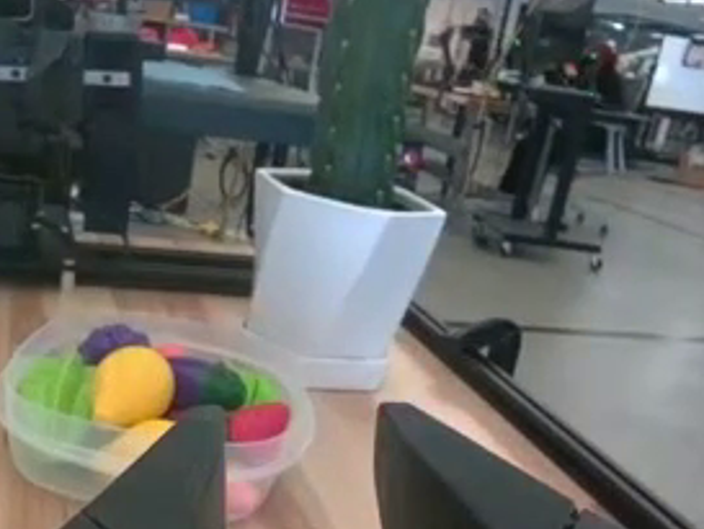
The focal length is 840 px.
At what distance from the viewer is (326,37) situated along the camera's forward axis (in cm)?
60.0

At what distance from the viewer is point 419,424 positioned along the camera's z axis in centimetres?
9.9

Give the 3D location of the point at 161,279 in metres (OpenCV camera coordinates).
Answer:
(-0.178, 0.015, 0.758)

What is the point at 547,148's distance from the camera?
206.39 inches

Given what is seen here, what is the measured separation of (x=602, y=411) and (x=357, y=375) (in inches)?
102.63

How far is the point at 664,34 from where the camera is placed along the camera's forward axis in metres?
5.76

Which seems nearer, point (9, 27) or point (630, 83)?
point (9, 27)

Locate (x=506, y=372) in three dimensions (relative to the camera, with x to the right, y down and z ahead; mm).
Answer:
(120, 88, 694)

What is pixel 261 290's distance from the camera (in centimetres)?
61.5

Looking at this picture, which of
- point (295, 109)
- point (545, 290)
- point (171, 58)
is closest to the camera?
point (295, 109)

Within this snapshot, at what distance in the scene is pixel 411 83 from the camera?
611 mm

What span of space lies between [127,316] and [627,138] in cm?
582.2

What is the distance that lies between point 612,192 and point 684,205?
19.10 inches

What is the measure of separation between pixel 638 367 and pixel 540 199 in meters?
2.20

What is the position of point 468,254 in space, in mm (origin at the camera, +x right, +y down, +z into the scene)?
(621, -52, 4830)

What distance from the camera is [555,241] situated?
5.21 metres

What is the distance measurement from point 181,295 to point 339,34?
294 millimetres

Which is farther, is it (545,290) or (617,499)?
(545,290)

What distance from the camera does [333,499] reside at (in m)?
0.48

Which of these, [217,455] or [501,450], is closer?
[217,455]

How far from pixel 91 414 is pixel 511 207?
5135mm

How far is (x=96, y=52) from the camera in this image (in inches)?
21.61

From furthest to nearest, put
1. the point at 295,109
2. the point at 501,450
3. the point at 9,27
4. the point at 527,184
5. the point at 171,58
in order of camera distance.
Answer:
the point at 527,184, the point at 171,58, the point at 295,109, the point at 501,450, the point at 9,27
